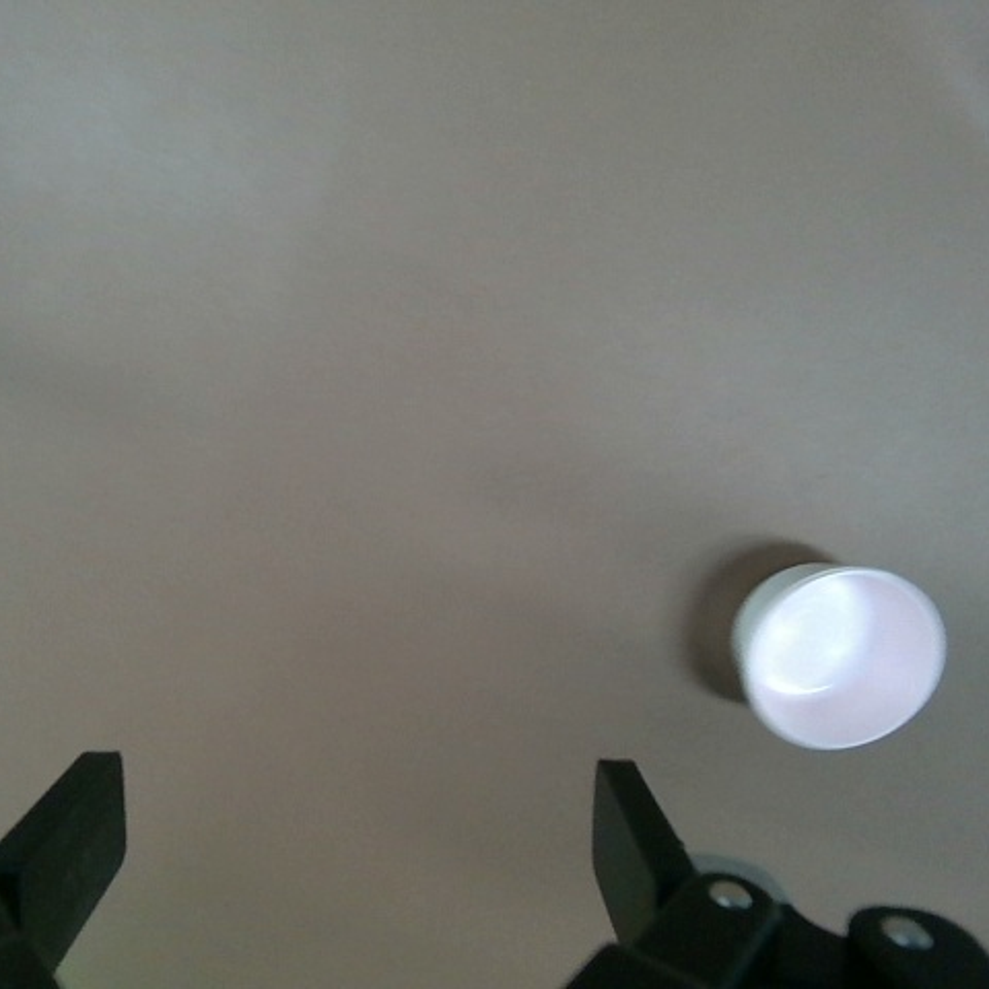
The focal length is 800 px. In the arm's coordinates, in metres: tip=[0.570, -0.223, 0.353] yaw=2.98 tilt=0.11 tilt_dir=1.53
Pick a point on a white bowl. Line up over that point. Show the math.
White bowl: pixel (837, 643)
Going straight down, the gripper lands at: (387, 493)
Offset right in the image ~ 0.288 m
Offset up in the image ~ -0.099 m
Image right, in the arm's axes = (cos(yaw), sin(yaw)) = (cos(2.98), sin(2.98)) = (-0.987, 0.161)
Image up, in the arm's axes = (-sin(yaw), cos(yaw)) = (-0.161, -0.987)
Move = offset right * image right + offset up * image up = 0.288 * (-0.987, 0.161) + (-0.099) * (-0.161, -0.987) = (-0.268, 0.144) m
New position = tip + move = (0.570, -0.223) + (-0.268, 0.144) = (0.302, -0.079) m
Distance to move = sqrt((-0.268)**2 + 0.144**2) = 0.304 m
Lined up before the move (within 0.02 m)? 0.304 >= 0.02, so no
